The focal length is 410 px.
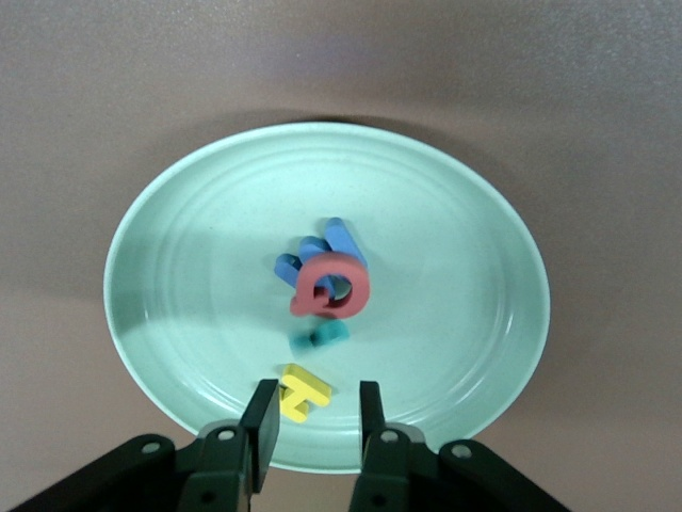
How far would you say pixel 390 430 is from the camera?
121 mm

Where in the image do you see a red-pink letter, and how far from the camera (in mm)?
(331,290), 189 mm

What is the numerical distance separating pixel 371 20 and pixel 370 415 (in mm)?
137

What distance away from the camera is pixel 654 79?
156mm

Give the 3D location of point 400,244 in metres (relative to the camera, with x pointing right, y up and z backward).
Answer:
(0.026, 0.007, -0.190)

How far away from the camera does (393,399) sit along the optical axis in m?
0.239

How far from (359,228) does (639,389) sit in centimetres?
19.8

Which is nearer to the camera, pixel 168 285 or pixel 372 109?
pixel 372 109

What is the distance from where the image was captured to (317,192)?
178 mm

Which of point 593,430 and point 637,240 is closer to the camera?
point 637,240

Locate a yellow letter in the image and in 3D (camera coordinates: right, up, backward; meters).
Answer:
[304,390], at (-0.022, -0.072, -0.228)

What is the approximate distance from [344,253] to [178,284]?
8.5cm

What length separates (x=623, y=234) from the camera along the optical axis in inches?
7.46

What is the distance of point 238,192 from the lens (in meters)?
0.178

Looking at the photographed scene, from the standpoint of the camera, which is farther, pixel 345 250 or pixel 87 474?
pixel 345 250

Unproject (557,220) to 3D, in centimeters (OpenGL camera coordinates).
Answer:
(9.7, 1.8, -18.7)

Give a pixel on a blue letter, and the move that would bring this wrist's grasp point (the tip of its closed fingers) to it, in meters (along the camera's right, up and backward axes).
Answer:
(320, 252), offset (0.000, 0.066, -0.020)

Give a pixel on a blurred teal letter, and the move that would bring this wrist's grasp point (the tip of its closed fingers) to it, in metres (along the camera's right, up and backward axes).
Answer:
(322,335), offset (-0.001, 0.024, -0.048)

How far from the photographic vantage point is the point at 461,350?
218 mm

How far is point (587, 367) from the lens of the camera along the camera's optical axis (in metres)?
0.233

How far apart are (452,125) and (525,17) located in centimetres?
4.3
